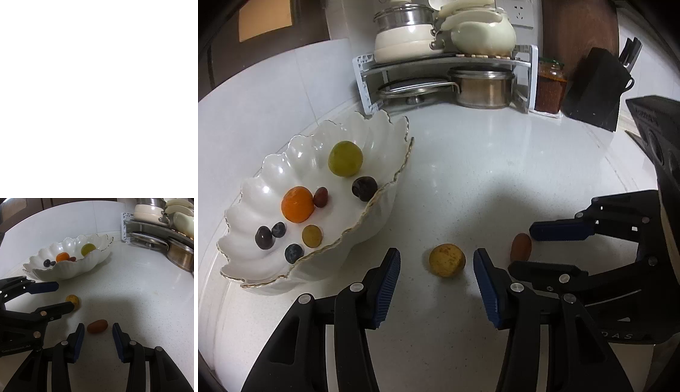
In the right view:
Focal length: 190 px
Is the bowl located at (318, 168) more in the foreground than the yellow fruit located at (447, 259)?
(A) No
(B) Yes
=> (A)
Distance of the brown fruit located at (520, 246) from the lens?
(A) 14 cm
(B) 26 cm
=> (A)
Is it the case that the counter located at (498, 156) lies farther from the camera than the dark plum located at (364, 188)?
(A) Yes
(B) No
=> (A)
